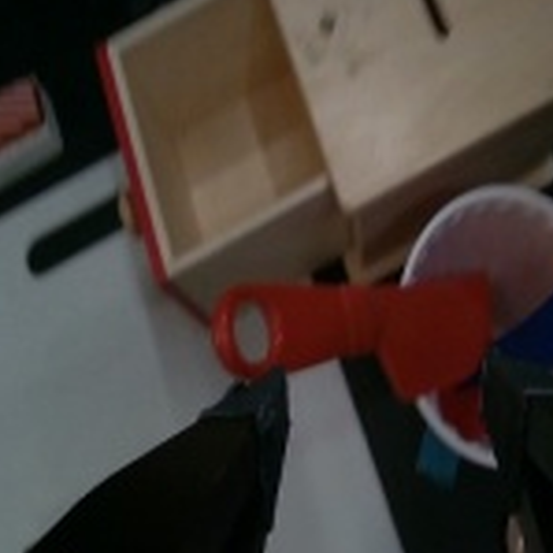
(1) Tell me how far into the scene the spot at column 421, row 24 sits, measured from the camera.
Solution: about 0.289 metres
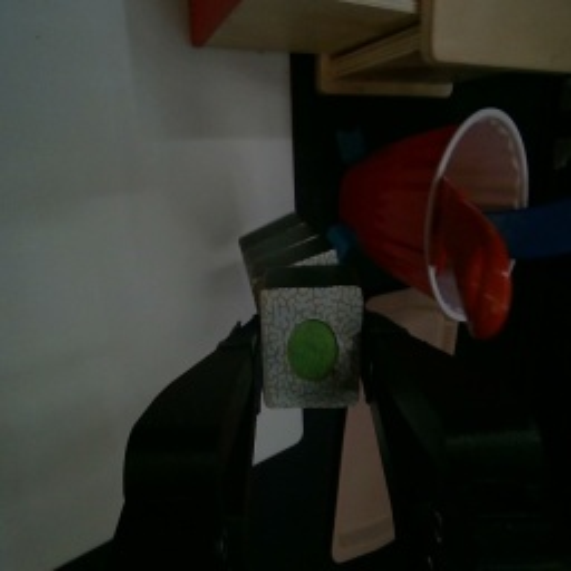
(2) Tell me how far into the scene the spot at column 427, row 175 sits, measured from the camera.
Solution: about 0.214 metres
